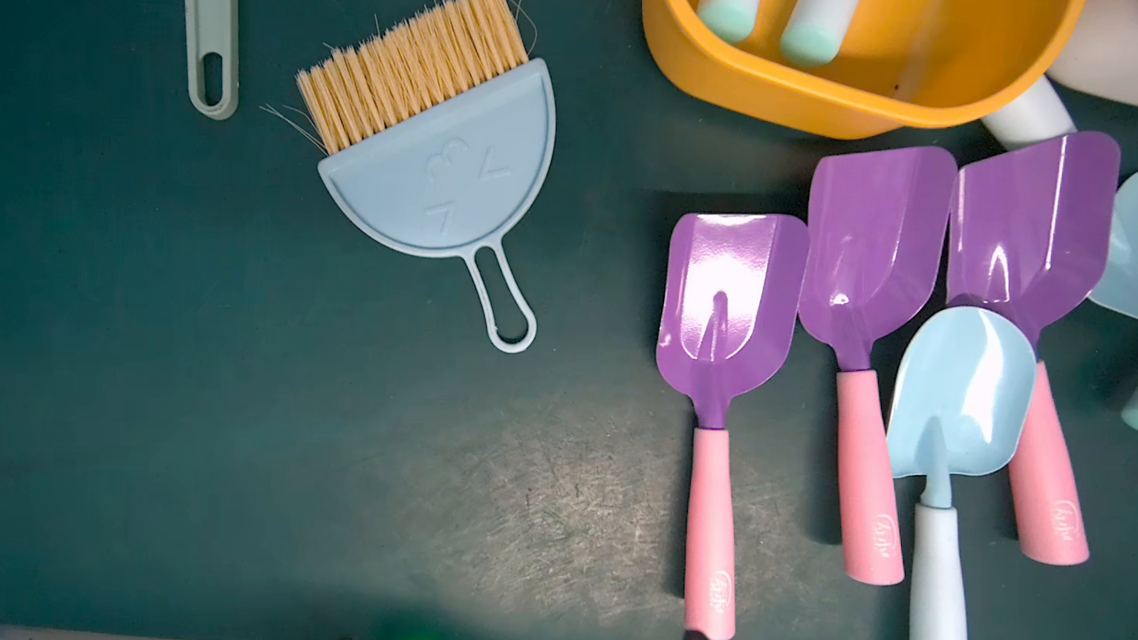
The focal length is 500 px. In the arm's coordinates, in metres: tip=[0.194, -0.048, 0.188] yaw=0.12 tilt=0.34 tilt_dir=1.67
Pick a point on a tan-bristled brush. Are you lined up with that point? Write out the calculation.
Tan-bristled brush: pixel (418, 62)
Going straight down, the gripper lands at: (518, 402)
Offset right in the picture ≈ -0.047 m
Offset up in the picture ≈ 0.160 m
Picture right, in the arm's axes = (cos(yaw), sin(yaw)) = (cos(0.12), sin(0.12)) = (0.993, 0.120)
Picture up, in the arm's axes = (-sin(yaw), cos(yaw)) = (-0.120, 0.993)
Move = offset right × picture right + offset up × picture up = -0.047 × (0.993, 0.120) + 0.160 × (-0.120, 0.993) = (-0.066, 0.153) m
New position = tip + move = (0.194, -0.048) + (-0.066, 0.153) = (0.128, 0.105) m
Distance to move = √((-0.066)² + 0.153²) = 0.167 m
Lined up (within 0.02 m)? 0.167 ≥ 0.02, so no
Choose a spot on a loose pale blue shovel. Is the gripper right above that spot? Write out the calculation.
Loose pale blue shovel: pixel (965, 392)
Going straight down, the gripper lands at: (518, 402)
Offset right in the picture ≈ 0.234 m
Offset up in the picture ≈ 0.007 m
Picture right, in the arm's axes = (cos(yaw), sin(yaw)) = (cos(0.12), sin(0.12)) = (0.993, 0.120)
Picture up, in the arm's axes = (-sin(yaw), cos(yaw)) = (-0.120, 0.993)
Move = offset right × picture right + offset up × picture up = 0.234 × (0.993, 0.120) + 0.007 × (-0.120, 0.993) = (0.232, 0.035) m
New position = tip + move = (0.194, -0.048) + (0.232, 0.035) = (0.426, -0.013) m
Distance to move = √(0.232² + 0.035²) = 0.235 m
Lined up (within 0.02 m)? 0.235 ≥ 0.02, so no
